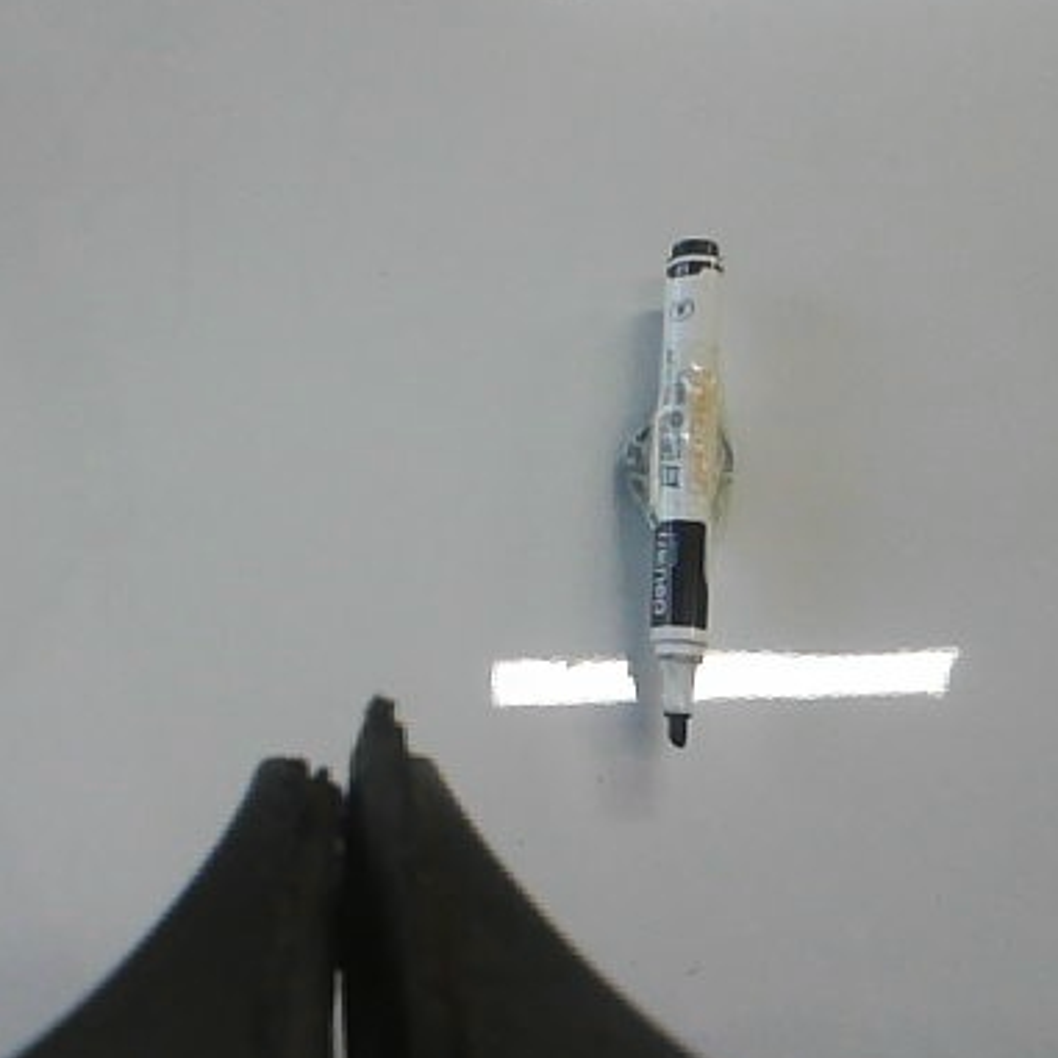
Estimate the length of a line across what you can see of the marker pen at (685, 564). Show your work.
Real size ≈ 13.5 cm
Edges: (685, 240), (685, 742)
Apparent size = 742 - 240 = 502 px
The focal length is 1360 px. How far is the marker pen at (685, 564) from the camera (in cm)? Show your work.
Distance from the camera = focal length * real size / apparent size = 1360 * 13.5 / 502 = 36.6 cm
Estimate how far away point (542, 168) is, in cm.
39.9
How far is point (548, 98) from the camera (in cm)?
40.2
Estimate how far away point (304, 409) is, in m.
0.387
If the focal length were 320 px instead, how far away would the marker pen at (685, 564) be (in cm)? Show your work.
Distance from the camera = focal length * real size / apparent size = 320 * 13.5 / 502 = 8.6 cm
